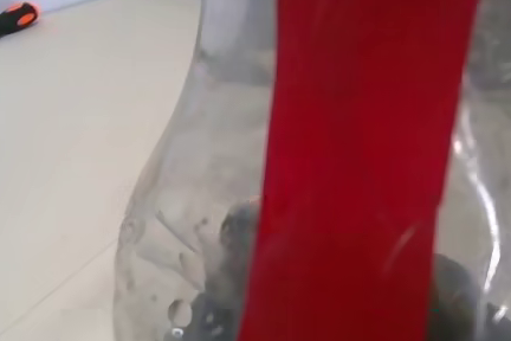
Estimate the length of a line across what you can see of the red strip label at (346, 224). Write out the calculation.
Real span ~ 2.6 cm
Endpoints: (259, 215), (434, 235)
Span in pixels = sqrt((434 - 259)**2 + (235 - 215)**2) = 176 px
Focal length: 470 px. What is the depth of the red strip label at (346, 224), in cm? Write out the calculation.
Depth = focal length * real span / span in pixels = 470 * 2.6 / 176 = 6.9 cm
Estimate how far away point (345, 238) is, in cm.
6.8
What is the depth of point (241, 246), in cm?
8.9
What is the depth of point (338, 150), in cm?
6.9
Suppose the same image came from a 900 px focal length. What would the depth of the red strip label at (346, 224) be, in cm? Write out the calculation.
Depth = focal length * real span / span in pixels = 900 * 2.6 / 176 = 13.3 cm
